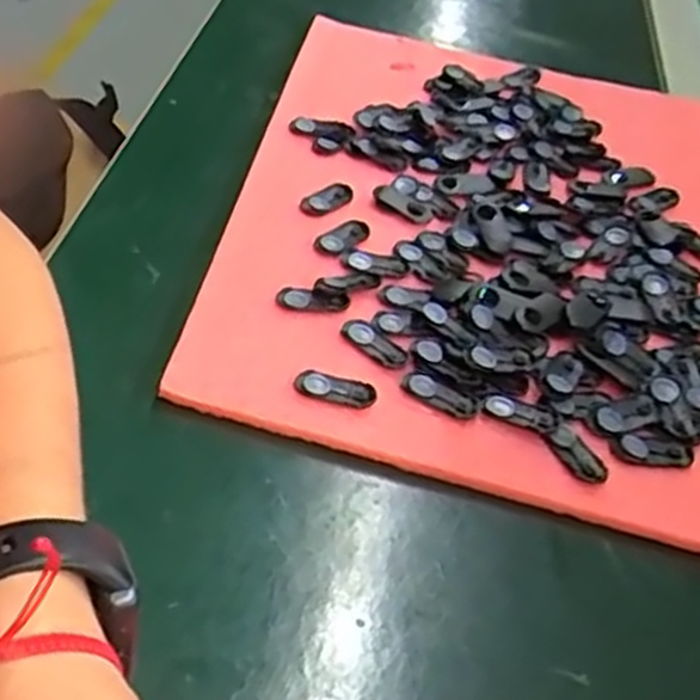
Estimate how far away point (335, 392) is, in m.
0.36
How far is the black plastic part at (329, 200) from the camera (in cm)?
45.2
